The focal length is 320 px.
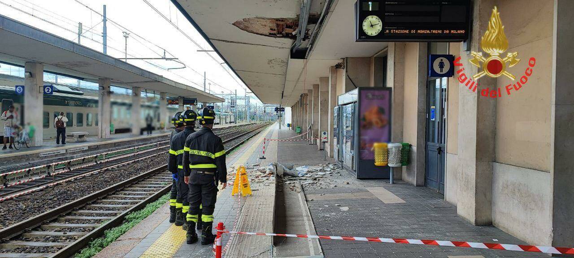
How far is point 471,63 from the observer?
5125 millimetres

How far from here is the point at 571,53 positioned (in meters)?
3.69

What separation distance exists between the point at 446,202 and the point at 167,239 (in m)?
5.37

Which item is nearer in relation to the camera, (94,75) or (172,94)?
(94,75)

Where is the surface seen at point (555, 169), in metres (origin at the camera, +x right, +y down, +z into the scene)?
(3.16, 0.48, 3.80)

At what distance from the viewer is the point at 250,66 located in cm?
1564

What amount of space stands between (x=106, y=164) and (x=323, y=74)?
10.9 metres

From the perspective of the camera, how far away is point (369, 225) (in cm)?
528

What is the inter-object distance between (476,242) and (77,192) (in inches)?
352

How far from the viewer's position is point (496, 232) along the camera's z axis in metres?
4.88

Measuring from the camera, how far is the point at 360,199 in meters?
7.06

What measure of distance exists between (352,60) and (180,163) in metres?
8.54

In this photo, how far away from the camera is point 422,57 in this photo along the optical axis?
7805 millimetres

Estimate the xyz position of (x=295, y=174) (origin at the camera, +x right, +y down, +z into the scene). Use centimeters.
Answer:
(28, 145, 1027)

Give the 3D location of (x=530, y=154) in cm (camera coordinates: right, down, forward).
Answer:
(327, 35, 434)

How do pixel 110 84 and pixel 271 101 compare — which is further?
pixel 271 101

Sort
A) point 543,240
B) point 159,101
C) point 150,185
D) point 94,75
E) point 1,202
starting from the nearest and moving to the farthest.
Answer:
point 543,240 < point 159,101 < point 1,202 < point 150,185 < point 94,75

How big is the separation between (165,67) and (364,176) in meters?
16.2

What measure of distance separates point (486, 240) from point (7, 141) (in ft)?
61.0

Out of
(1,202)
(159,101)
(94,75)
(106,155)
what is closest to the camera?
(159,101)

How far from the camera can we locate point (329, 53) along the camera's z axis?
11.5m

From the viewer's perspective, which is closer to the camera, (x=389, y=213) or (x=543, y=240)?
(x=543, y=240)

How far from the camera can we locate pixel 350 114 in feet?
32.5
